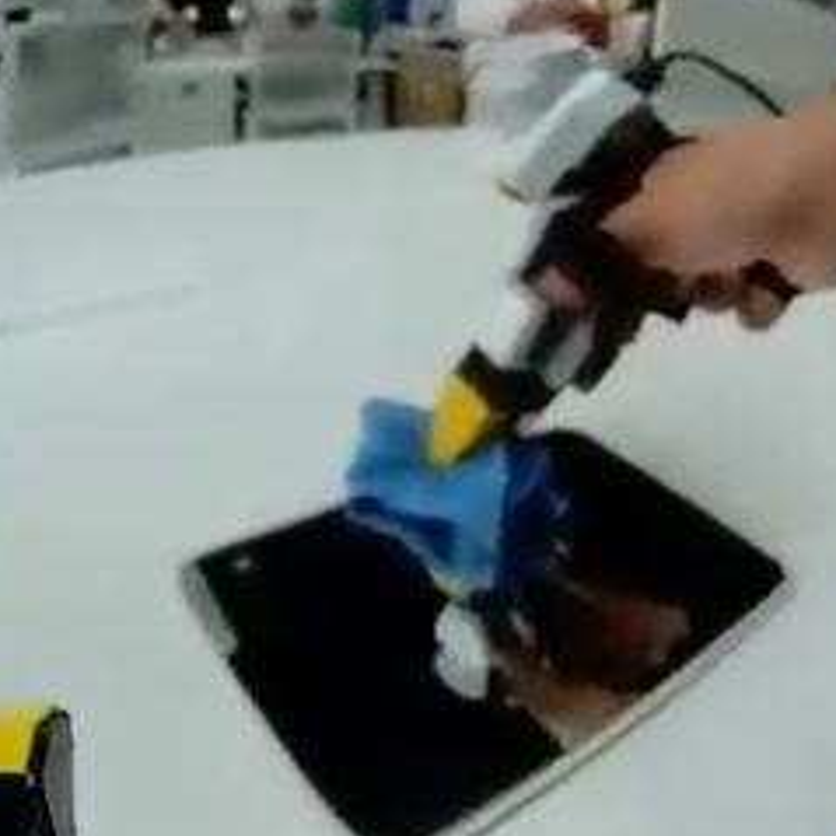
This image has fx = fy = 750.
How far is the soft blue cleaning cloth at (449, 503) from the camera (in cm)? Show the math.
Physical size ~ 9.6 cm
Opposite edges: (349, 476), (554, 533)
Size in pixels = sqrt((554 - 349)**2 + (533 - 476)**2) = 213 px
Depth = focal length * physical size / size in pixels = 750 * 9.6 / 213 = 33.8 cm
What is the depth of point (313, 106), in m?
3.081
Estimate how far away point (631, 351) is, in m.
0.529
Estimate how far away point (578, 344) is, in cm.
30.3
